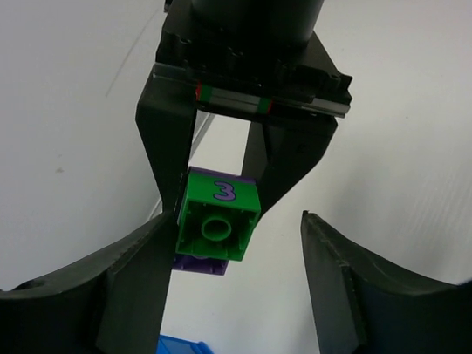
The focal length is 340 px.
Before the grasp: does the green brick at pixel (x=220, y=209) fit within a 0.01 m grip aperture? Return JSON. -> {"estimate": false}
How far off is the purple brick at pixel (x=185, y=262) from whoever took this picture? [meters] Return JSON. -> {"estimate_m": 0.179}
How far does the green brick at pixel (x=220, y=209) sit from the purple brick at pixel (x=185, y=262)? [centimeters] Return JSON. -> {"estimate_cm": 4.8}
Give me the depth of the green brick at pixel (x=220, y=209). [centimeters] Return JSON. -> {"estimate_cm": 14.9}
